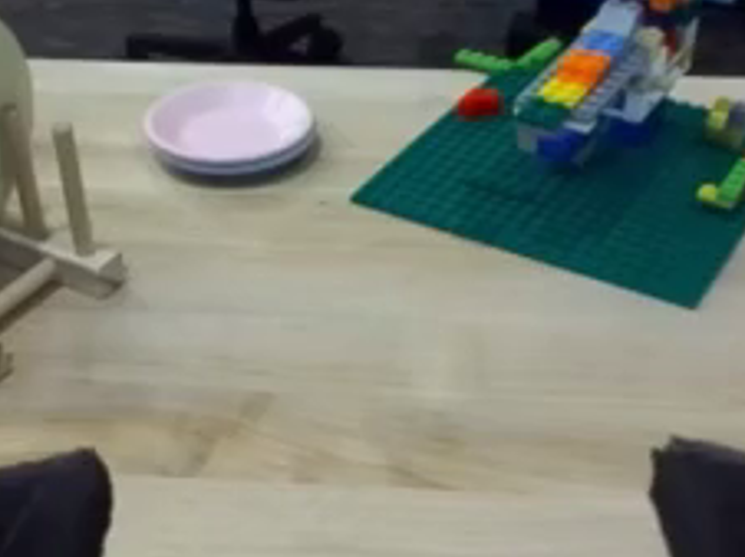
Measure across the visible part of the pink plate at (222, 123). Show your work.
Real size ≈ 7.9 cm
Opposite edges: (143, 125), (311, 125)
Size in pixels = 311 - 143 = 168 px
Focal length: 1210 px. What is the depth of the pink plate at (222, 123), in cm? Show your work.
Depth = focal length · real size / size in pixels = 1210 · 7.9 / 168 = 56.9 cm
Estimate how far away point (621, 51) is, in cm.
48.9
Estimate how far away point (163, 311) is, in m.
0.48
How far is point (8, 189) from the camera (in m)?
0.48
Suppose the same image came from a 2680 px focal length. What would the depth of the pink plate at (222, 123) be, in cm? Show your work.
Depth = focal length · real size / size in pixels = 2680 · 7.9 / 168 = 126.0 cm
